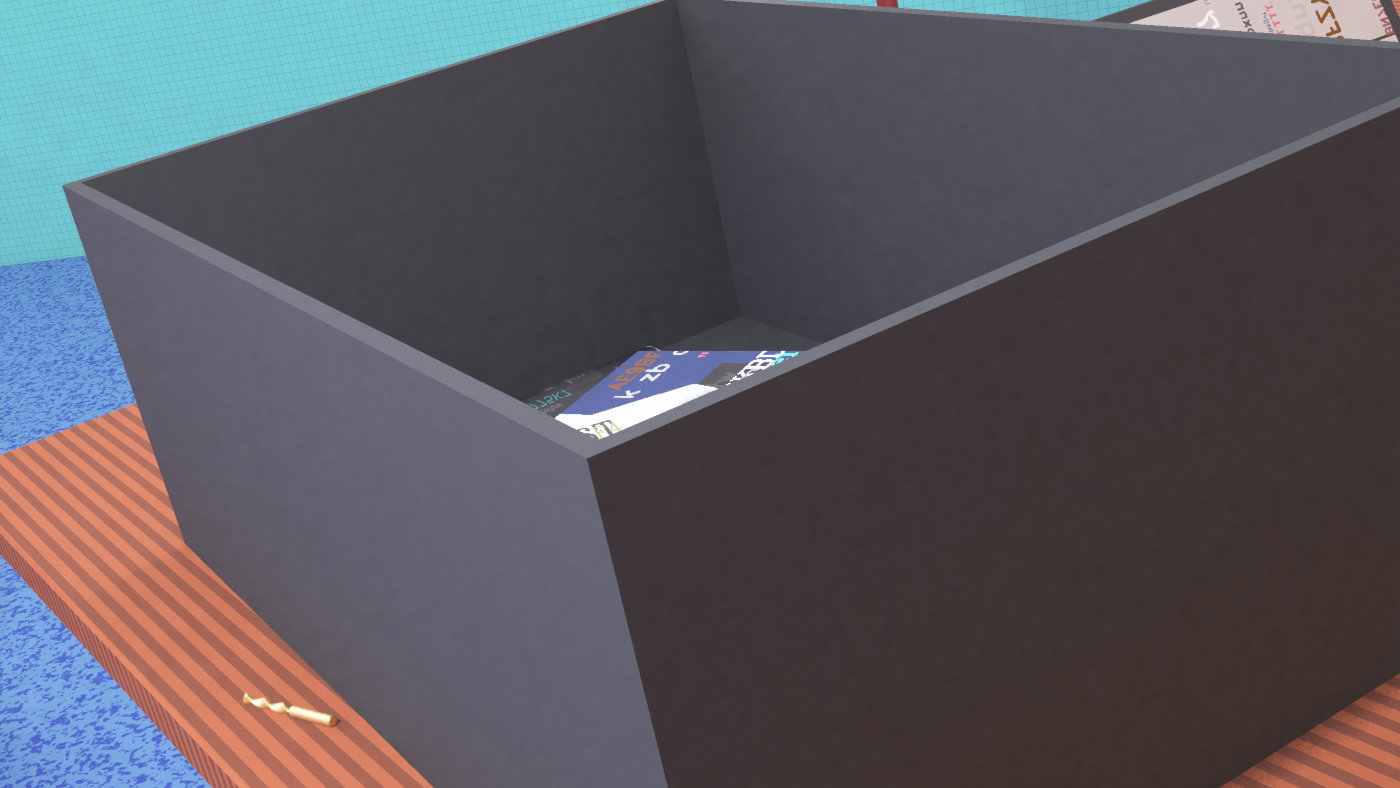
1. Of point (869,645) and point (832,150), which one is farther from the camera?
point (832,150)
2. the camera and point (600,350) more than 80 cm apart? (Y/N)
Y
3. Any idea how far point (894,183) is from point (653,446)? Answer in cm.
54.8 cm
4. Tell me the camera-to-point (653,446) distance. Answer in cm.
49.9 cm
